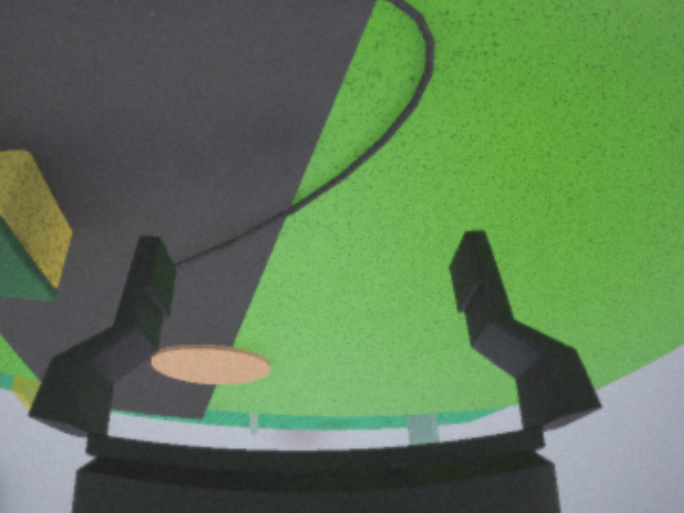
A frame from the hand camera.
* **the coaster seen at 211,364 depth (from camera):** 35.9 cm
* **the spot at pixel 374,309 camera range:** 29.8 cm
* **the spot at pixel 249,50 z distance from camera:** 12.6 cm
* **distance the spot at pixel 573,19 to the coaster seen at 211,364:** 34.5 cm
